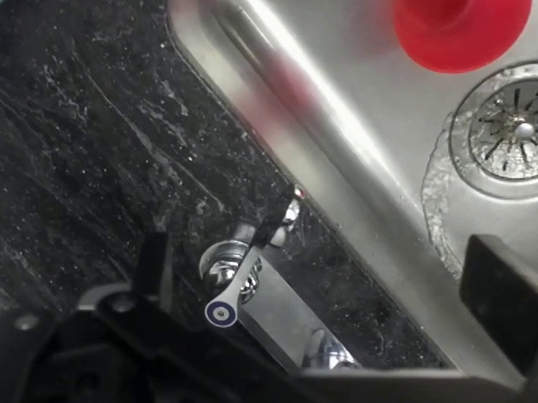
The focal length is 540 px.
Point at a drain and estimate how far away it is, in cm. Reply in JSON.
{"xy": [531, 116], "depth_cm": 44.9}
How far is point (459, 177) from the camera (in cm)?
45.7
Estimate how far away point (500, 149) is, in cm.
45.7
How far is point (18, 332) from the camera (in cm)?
10.3
